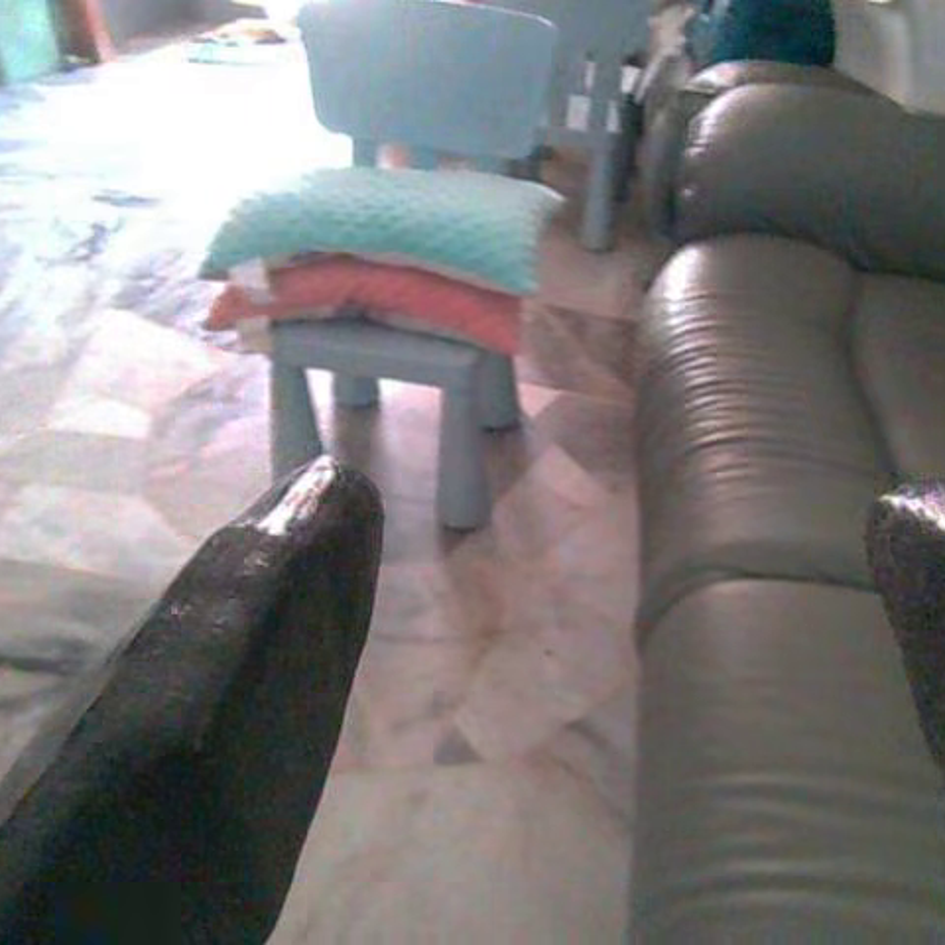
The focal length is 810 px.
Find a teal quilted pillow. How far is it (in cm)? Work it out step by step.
Pixel: (465, 225)
Edge pixels: (230, 218), (540, 235)
Size in the image = sqrt((540 - 230)^2 + (235 - 218)^2) = 310 px
Physical size: about 39.8 cm
Depth = focal length * physical size / size in the image = 810 * 39.8 / 310 = 104.0 cm
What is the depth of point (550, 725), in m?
0.994
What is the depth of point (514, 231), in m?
1.028
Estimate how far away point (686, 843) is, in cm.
50.9
